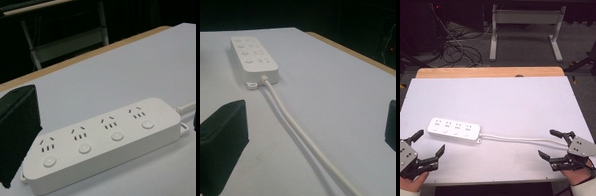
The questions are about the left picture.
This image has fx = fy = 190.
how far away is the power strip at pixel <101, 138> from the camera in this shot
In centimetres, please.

23.2 centimetres or so.

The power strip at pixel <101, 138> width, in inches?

2.9 inches

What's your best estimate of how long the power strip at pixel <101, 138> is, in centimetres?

I make the power strip at pixel <101, 138> about 20.5 centimetres.

